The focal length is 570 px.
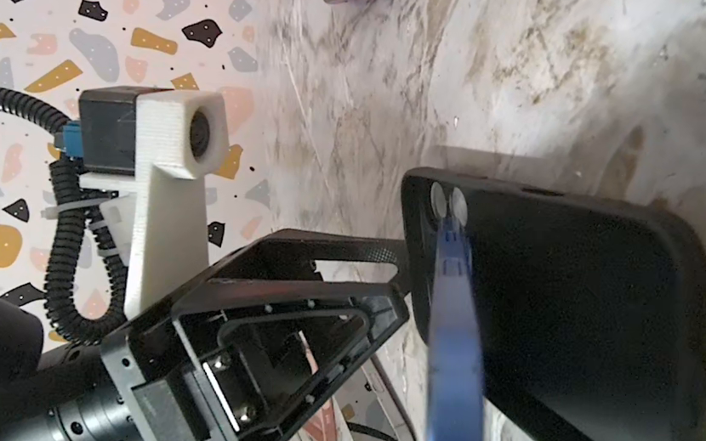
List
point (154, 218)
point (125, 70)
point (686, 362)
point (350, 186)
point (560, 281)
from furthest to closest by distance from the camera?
point (125, 70) > point (350, 186) > point (154, 218) > point (560, 281) > point (686, 362)

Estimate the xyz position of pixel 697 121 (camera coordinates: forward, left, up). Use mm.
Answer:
(111, -74, 20)

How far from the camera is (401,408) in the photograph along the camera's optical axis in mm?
322

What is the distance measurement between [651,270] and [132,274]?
196 millimetres

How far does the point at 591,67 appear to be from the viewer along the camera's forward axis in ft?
0.46

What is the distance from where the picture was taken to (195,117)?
23.9 centimetres

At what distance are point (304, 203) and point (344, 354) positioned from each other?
0.31m

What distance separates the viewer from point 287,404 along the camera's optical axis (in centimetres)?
22.8

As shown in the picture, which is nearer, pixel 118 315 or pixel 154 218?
pixel 154 218

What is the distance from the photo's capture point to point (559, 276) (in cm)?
15.2

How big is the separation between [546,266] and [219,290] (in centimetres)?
12.3

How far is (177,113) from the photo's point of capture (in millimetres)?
232

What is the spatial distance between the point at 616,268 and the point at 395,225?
176 mm

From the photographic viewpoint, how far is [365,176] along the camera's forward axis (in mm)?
341

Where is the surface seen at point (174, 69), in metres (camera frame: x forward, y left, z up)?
(0.749, 0.211, 0.177)

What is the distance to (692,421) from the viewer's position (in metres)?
0.12

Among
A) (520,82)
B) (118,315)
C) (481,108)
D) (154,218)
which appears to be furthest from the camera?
(118,315)

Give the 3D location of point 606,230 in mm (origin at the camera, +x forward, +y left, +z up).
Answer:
(131, -62, -2)

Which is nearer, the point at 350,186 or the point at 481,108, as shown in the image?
the point at 481,108

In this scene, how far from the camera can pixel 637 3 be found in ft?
0.40

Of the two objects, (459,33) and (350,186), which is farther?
(350,186)

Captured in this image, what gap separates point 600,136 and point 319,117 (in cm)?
31.3

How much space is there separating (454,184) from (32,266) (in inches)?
26.21
